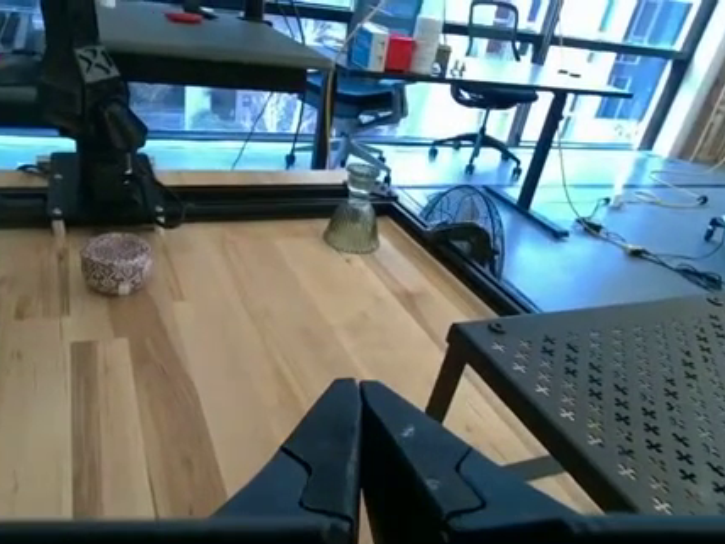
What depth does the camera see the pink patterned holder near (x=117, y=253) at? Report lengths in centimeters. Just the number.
50.1
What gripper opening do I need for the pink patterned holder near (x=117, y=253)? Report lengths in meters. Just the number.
0.061
